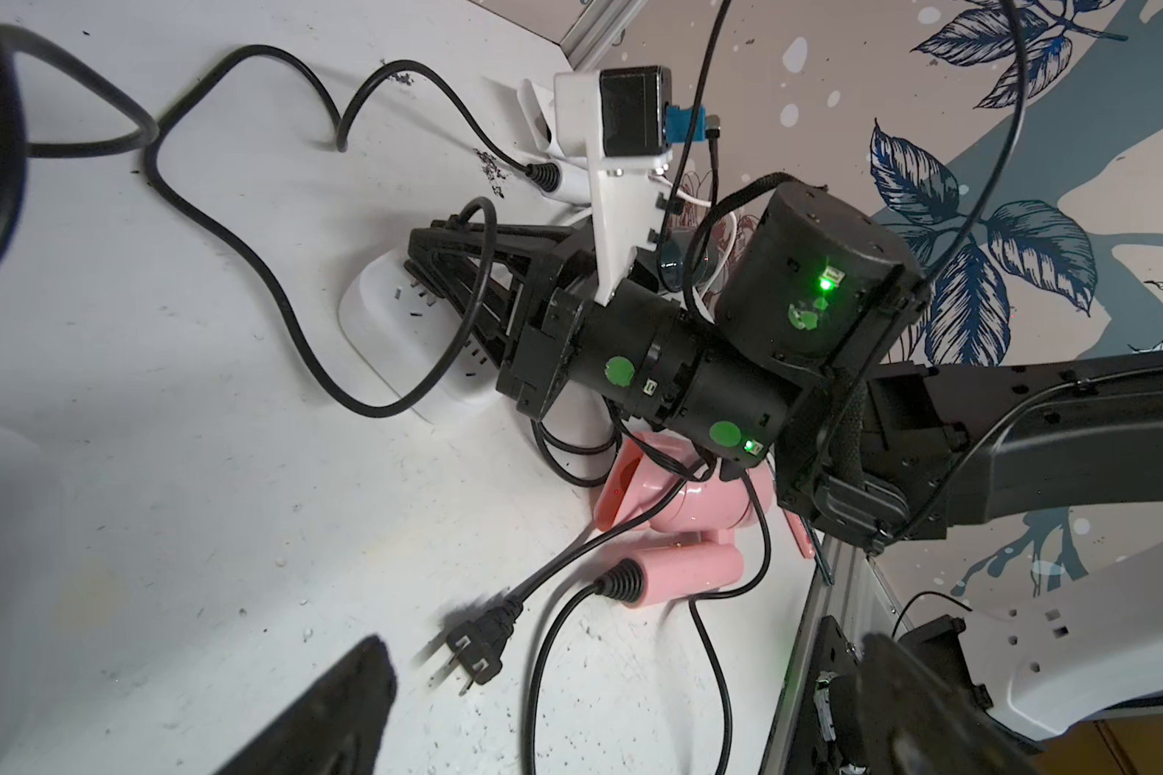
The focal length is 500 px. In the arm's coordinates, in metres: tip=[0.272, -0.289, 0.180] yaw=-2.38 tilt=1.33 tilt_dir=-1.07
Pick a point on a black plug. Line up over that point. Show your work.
Black plug: pixel (479, 638)
Spot straight below the gripper: (296, 759)
Gap right in the image ≈ 0.056 m
Gap up in the image ≈ 0.046 m
Image right, in the arm's axes = (cos(yaw), sin(yaw)) = (cos(-2.38), sin(-2.38)) = (-0.724, -0.690)
Image up, in the arm's axes = (-sin(yaw), cos(yaw)) = (0.690, -0.724)
Move = gap right × image right + gap up × image up = 0.056 × (-0.724, -0.690) + 0.046 × (0.690, -0.724) = (-0.009, -0.072) m
New position = tip + move = (0.272, -0.289) + (-0.009, -0.072) = (0.263, -0.361) m
Length of the move = √((-0.009)² + (-0.072)²) = 0.073 m
Already lined up (within 0.02 m)? 0.073 ≥ 0.02, so no
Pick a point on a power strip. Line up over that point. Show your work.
Power strip: pixel (400, 325)
Spot straight below the gripper: (296, 759)
Gap right in the image ≈ -0.032 m, ignoring height (the point only appears right of the landing spot because of the viewpoint)
Gap up in the image ≈ 0.167 m
Image right, in the arm's axes = (cos(yaw), sin(yaw)) = (cos(-2.38), sin(-2.38)) = (-0.724, -0.690)
Image up, in the arm's axes = (-sin(yaw), cos(yaw)) = (0.690, -0.724)
Move = gap right × image right + gap up × image up = -0.032 × (-0.724, -0.690) + 0.167 × (0.690, -0.724) = (0.138, -0.099) m
New position = tip + move = (0.272, -0.289) + (0.138, -0.099) = (0.410, -0.388) m
Length of the move = √(0.138² + (-0.099)²) = 0.170 m
Already lined up (within 0.02 m)? 0.170 ≥ 0.02, so no
